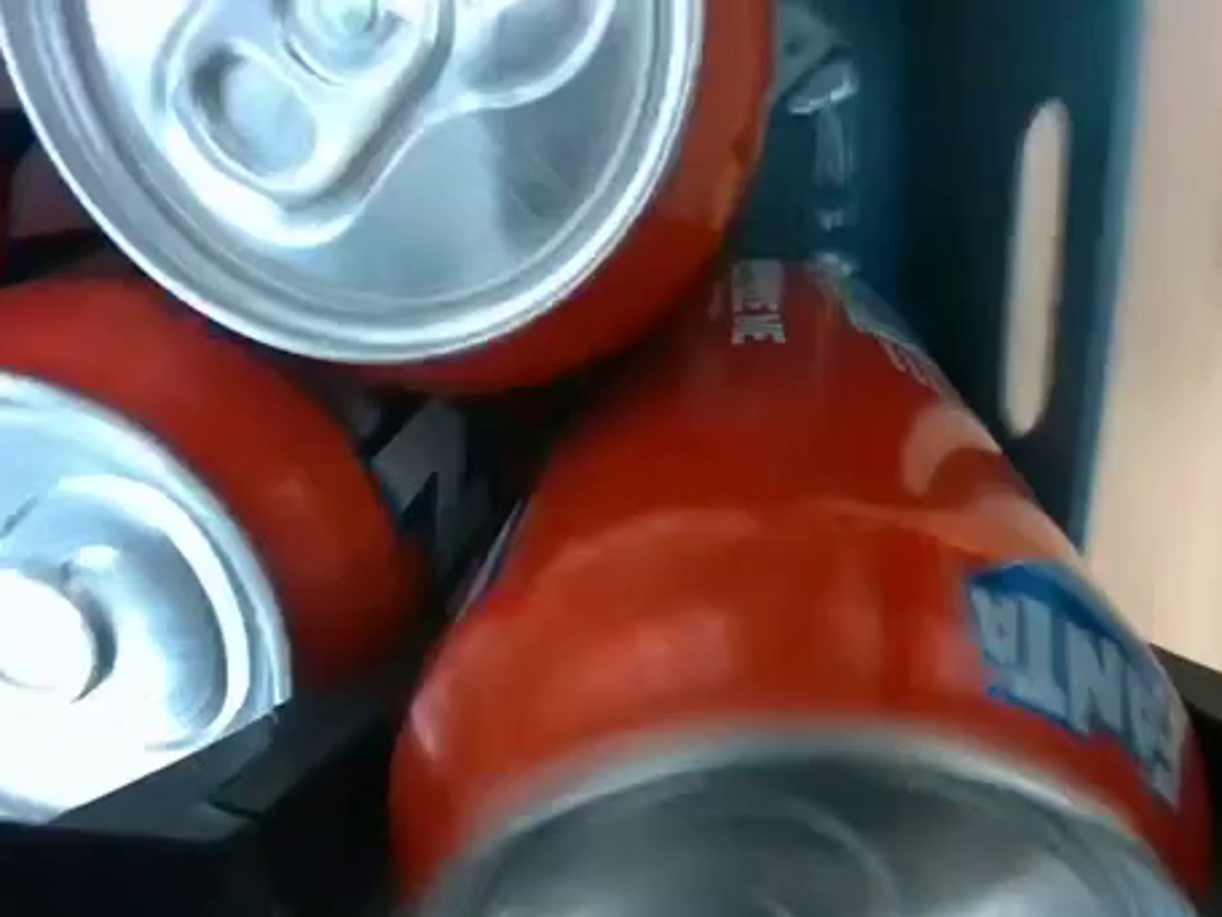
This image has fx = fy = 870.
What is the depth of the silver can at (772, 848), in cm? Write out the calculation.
Actual span ≈ 4.4 cm
Endpoints: (481, 848), (1145, 848)
Apparent span = 1145 − 481 = 664 px
Depth = focal length × actual span / apparent span = 870 × 4.4 / 664 = 5.8 cm
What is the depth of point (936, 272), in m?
0.161
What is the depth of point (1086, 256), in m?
0.110
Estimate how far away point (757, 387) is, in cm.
8.7
